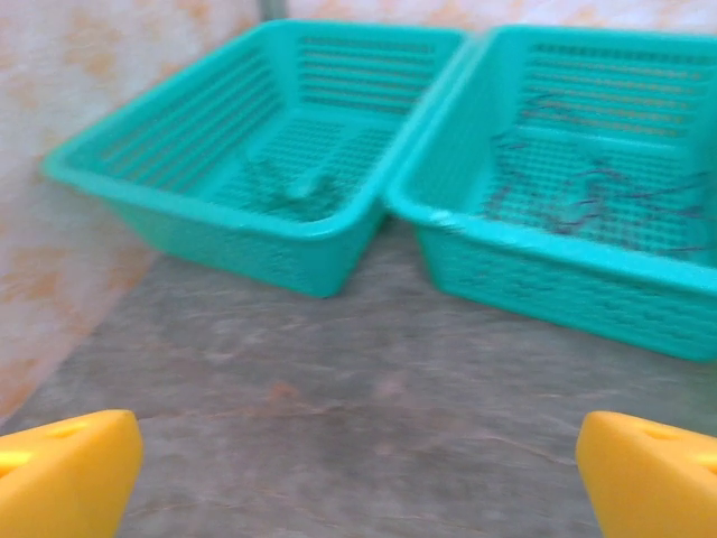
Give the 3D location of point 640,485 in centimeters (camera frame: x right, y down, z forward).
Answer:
(5.0, 3.7, 7.5)

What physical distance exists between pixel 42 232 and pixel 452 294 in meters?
0.33

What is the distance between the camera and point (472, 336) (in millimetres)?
323

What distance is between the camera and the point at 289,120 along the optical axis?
56.1 cm

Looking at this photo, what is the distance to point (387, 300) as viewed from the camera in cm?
35.1

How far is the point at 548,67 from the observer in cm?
47.5

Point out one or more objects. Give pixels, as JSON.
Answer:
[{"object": "small green-teal cable", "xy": [295, 185]}]

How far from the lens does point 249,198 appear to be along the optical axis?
0.45 meters

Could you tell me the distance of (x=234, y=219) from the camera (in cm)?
26.3

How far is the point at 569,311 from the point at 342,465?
17.8cm

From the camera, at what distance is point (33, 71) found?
1.035 ft

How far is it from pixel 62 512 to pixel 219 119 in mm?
459

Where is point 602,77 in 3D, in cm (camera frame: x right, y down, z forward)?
(26.2, -20.2, 45.9)

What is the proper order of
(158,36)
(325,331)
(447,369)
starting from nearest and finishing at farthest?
(447,369), (325,331), (158,36)

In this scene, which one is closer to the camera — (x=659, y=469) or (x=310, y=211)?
(x=659, y=469)

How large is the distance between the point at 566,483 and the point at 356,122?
439 mm

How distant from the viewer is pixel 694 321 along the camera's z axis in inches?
9.65
